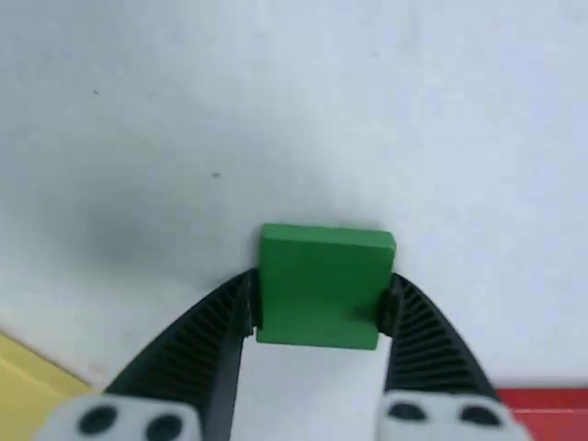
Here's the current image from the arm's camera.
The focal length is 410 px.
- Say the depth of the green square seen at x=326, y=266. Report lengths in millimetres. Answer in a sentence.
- Measured from the camera, the green square seen at x=326, y=266 is 109 mm away.
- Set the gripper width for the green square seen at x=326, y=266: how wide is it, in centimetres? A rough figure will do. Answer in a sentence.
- To grasp the green square seen at x=326, y=266, the gripper must open about 4 cm.
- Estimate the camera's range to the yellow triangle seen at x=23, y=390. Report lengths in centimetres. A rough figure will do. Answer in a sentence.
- In camera coordinates, the yellow triangle seen at x=23, y=390 has a depth of 13 cm.
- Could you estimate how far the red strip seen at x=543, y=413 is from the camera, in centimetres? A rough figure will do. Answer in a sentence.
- The range from the camera to the red strip seen at x=543, y=413 is 13 cm.
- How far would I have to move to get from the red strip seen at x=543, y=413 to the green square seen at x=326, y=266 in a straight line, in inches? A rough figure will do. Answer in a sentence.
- The actual distance between the red strip seen at x=543, y=413 and the green square seen at x=326, y=266 is close to 3 in.
